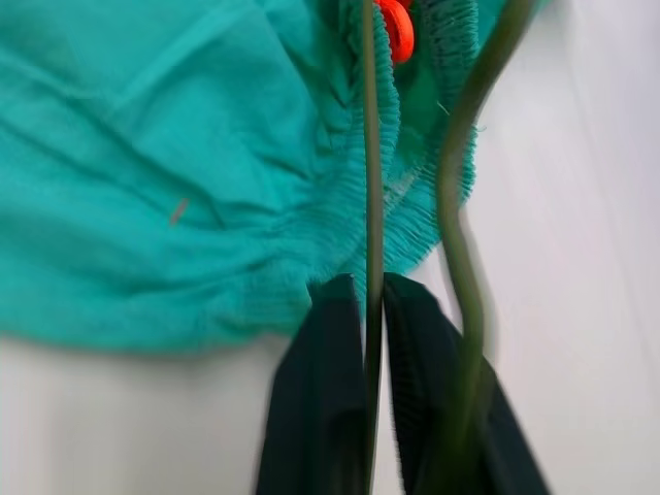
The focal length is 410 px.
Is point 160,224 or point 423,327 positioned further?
point 160,224

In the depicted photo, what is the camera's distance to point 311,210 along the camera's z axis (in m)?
0.141

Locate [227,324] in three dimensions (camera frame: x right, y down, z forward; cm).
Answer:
(-2.9, 2.3, 12.2)

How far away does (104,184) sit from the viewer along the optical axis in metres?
0.129

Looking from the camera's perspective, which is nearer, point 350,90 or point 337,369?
point 337,369

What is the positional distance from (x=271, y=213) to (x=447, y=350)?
0.276 feet

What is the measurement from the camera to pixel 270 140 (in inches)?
5.62

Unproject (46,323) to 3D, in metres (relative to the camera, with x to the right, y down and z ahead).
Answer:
(-0.083, 0.023, 0.120)

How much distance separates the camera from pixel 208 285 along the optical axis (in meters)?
0.126

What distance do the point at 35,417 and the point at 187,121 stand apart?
0.101 m

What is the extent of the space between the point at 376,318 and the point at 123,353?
3.43 inches

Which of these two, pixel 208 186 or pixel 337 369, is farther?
pixel 208 186

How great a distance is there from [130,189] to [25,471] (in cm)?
8.8

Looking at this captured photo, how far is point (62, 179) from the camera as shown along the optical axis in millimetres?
126

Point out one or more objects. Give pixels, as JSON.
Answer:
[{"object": "wire hanger", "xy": [369, 155]}]

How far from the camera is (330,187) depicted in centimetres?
14.3

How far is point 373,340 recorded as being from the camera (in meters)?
0.093

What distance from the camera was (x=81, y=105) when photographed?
128 millimetres
